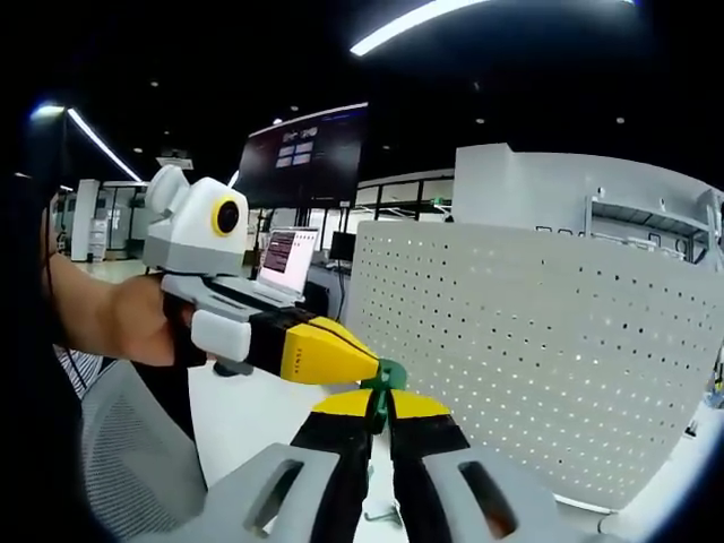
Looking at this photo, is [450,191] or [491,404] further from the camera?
[450,191]

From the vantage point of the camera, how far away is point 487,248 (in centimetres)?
30.7

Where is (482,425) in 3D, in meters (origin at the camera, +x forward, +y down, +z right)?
(0.290, 0.228, 0.163)

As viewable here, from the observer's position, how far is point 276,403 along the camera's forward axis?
0.395m

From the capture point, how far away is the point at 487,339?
0.996 feet

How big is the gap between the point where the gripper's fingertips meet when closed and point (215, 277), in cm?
13.7

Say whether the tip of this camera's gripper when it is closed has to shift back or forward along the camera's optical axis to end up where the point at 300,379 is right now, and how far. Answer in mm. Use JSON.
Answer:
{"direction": "back", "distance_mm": 25}

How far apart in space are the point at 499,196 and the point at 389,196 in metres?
2.531

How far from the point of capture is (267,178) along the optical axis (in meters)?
0.760

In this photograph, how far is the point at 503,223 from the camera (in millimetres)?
2420

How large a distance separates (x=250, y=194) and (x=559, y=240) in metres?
0.957

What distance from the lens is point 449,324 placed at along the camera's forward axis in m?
0.353

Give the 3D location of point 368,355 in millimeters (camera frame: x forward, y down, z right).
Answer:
(117, 39, -4)

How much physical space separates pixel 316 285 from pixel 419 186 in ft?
8.594

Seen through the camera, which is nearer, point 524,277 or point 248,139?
point 524,277

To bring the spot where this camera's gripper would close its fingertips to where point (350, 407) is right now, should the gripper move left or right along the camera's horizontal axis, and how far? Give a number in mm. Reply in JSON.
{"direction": "left", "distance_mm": 22}

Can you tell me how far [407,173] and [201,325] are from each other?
4.487 metres

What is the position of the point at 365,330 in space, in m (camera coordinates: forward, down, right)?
(0.509, 0.115, -0.022)

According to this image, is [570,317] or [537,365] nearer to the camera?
[570,317]

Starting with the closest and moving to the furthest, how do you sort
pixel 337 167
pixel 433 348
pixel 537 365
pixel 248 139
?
1. pixel 537 365
2. pixel 433 348
3. pixel 337 167
4. pixel 248 139

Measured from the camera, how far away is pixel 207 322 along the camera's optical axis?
0.092 meters

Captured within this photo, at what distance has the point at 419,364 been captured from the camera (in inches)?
15.56

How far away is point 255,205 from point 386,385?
2.908 feet

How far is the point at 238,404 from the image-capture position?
0.355 metres

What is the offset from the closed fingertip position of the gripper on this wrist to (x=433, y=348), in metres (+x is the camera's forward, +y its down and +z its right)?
(0.246, 0.061, 0.083)

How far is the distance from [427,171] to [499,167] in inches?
63.83

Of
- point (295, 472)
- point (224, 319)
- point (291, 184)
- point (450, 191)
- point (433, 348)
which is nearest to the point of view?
point (295, 472)
